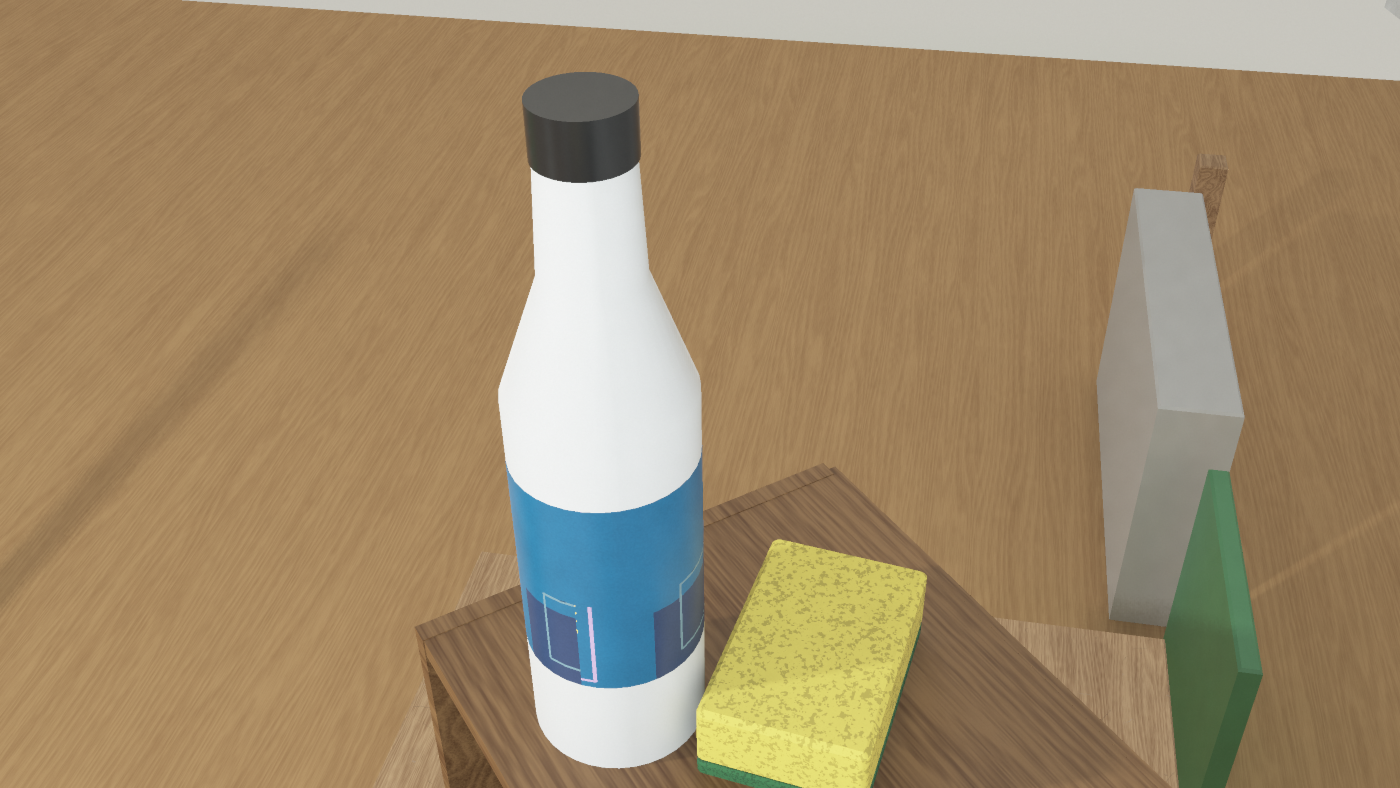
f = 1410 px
Query: What is the depth value of the point at 909,533 in centimeters? No need to be exact. Tell me briefly.
Result: It's 261 cm away.
Query: What is the depth value of the point at 170,31 in centimeters? No need to be exact. Tell me briefly.
Result: It's 457 cm away.
Query: What is the depth value of the sponge near 811,671 in centimeters? No need to be exact. Tell me briefly.
Result: It's 47 cm away.
